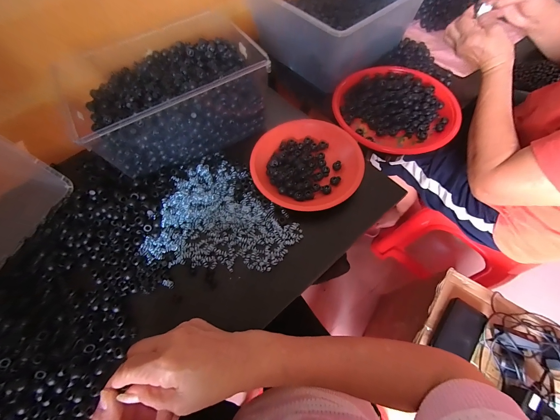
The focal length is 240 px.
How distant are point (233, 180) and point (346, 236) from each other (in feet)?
0.724

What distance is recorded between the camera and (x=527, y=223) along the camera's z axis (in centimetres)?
52.7

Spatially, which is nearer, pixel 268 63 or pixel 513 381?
pixel 268 63

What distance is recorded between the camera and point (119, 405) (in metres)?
0.234

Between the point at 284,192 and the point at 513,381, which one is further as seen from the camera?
the point at 513,381

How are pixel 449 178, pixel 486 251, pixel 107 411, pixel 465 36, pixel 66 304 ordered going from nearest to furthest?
pixel 107 411, pixel 66 304, pixel 465 36, pixel 449 178, pixel 486 251

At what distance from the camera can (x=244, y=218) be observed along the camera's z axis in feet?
1.324

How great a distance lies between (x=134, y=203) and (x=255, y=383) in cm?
32.4

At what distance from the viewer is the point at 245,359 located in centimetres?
24.0

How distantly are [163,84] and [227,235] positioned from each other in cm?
28.1

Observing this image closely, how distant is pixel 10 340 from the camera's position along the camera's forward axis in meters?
0.326

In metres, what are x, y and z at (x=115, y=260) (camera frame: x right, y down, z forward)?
(-0.259, 0.079, 0.385)

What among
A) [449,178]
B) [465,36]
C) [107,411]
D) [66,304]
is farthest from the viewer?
[449,178]

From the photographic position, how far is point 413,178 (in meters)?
0.692

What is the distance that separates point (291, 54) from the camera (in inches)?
22.20

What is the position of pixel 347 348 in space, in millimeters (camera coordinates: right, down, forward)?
(73, 150, 264)

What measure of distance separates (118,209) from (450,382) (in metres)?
0.487

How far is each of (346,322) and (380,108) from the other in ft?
2.808

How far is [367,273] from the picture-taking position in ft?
3.439

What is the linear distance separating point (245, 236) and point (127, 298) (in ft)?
0.634

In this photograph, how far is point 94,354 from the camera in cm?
32.7

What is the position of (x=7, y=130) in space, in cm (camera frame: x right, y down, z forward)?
(-70.2, -20.6, 63.0)

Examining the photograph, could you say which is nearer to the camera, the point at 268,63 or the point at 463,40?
the point at 268,63
